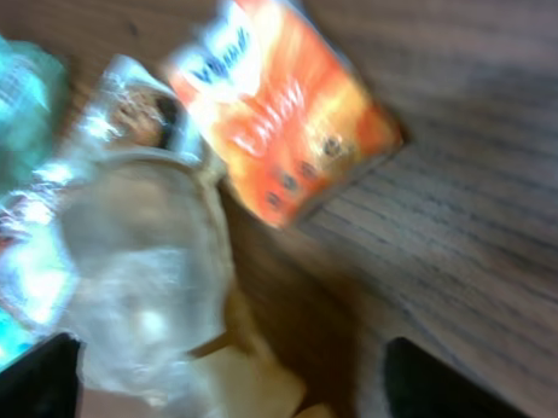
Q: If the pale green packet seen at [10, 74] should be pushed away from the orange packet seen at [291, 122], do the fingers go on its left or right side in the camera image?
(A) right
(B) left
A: A
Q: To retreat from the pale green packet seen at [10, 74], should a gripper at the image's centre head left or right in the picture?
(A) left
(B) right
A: B
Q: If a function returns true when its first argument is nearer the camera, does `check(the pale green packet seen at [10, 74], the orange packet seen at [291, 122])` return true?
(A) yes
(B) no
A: B
